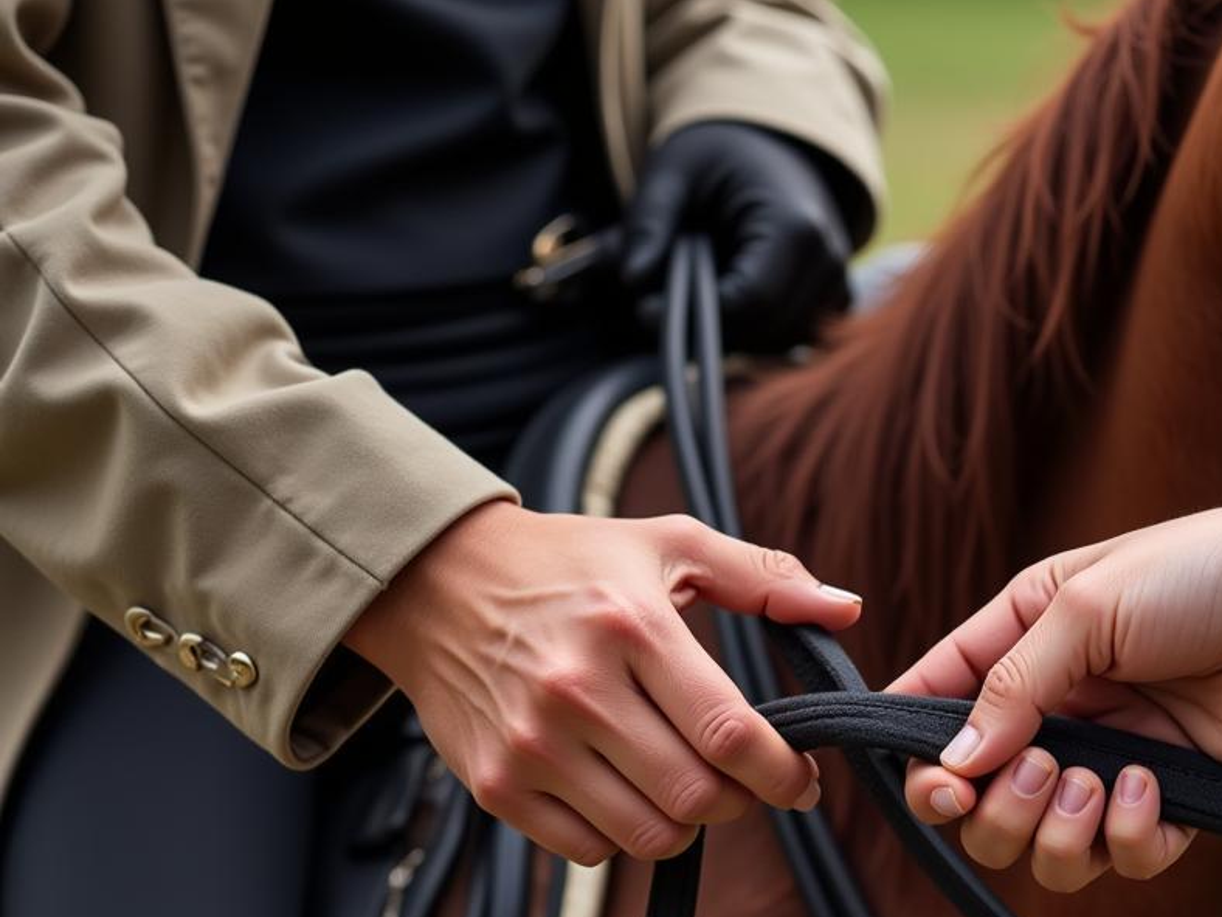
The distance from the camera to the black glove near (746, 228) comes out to 1315 mm.
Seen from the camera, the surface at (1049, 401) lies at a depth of 1145 mm.
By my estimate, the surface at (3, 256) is 1033 mm from the camera.
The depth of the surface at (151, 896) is 1154 mm.
